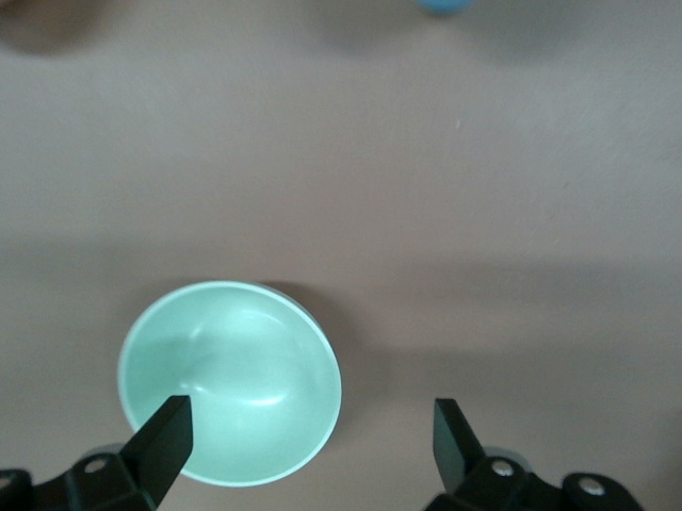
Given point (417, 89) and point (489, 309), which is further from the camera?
point (489, 309)

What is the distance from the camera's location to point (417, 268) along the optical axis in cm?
28.6

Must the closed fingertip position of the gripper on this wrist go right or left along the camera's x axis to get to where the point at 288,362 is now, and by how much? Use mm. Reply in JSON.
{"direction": "left", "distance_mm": 28}

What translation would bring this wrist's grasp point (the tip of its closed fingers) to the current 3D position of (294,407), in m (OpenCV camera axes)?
(-0.023, 0.045, 0.124)

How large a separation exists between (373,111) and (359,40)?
4.4 centimetres

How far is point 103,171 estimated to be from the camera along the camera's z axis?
278mm

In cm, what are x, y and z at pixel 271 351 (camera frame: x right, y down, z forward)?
(-5.1, 6.7, 29.2)

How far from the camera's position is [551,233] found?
0.279m

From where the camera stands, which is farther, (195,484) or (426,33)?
(195,484)

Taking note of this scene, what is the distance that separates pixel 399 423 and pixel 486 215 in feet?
0.543

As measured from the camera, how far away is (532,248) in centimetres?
28.2

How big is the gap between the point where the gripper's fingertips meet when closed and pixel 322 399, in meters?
0.111

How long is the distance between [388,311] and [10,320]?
277mm

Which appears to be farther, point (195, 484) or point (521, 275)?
point (195, 484)

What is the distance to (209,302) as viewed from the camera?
0.276 meters

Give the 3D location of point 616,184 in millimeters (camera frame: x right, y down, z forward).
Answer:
(182, -48, 272)

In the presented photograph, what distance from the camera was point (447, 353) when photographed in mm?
298

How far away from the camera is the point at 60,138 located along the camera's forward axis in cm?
27.4

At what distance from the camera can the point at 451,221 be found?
0.916ft

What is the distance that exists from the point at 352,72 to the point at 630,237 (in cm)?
21.8

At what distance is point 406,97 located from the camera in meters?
0.265

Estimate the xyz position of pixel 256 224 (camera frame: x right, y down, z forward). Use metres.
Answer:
(-0.060, -0.023, 0.283)

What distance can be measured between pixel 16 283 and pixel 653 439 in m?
0.483

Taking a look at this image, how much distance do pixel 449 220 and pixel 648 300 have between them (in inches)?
6.03

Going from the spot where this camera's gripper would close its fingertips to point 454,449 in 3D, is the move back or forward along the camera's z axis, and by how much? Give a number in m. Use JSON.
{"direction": "back", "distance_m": 0.045}
